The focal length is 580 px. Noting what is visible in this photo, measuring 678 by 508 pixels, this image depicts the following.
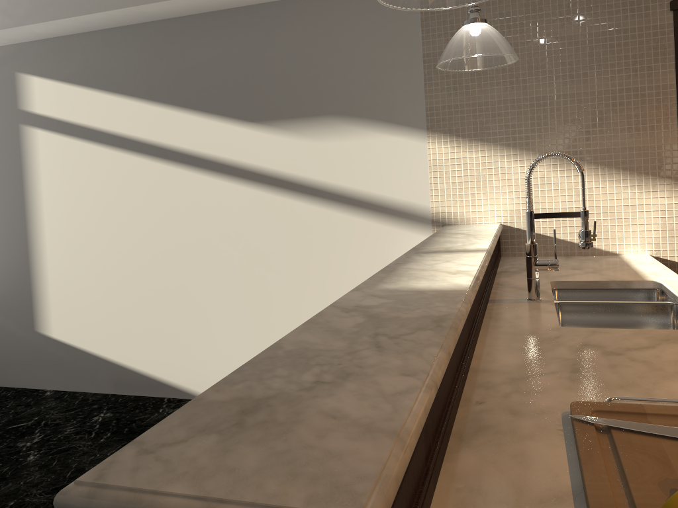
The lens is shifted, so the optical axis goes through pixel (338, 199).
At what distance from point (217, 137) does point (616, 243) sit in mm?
2388

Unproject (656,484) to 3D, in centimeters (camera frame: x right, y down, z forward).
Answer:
(44, 40, 81)

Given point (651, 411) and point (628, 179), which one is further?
point (628, 179)

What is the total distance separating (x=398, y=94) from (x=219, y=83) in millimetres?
1154

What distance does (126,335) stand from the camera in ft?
13.1

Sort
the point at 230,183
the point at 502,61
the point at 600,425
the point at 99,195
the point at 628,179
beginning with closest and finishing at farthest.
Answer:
the point at 600,425 < the point at 502,61 < the point at 628,179 < the point at 230,183 < the point at 99,195

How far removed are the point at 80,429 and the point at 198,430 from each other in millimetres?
3273

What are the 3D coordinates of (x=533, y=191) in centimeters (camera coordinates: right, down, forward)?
(105, -4, 313)

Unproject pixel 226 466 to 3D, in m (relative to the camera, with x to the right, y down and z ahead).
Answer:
(-0.11, 0.27, 0.60)

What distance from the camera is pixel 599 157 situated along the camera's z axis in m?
3.03

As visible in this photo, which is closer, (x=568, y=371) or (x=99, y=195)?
(x=568, y=371)

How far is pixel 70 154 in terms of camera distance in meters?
4.06

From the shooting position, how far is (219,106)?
12.1 feet

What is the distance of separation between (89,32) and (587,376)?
3.79 m

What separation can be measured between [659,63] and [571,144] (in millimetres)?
566

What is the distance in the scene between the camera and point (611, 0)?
9.77 ft

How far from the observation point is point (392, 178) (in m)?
3.37

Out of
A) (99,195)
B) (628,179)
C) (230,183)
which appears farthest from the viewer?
(99,195)

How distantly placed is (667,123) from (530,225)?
4.47ft

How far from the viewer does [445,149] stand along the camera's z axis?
327 centimetres

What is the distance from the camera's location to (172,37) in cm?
377

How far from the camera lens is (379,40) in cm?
335

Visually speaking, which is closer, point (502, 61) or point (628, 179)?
point (502, 61)
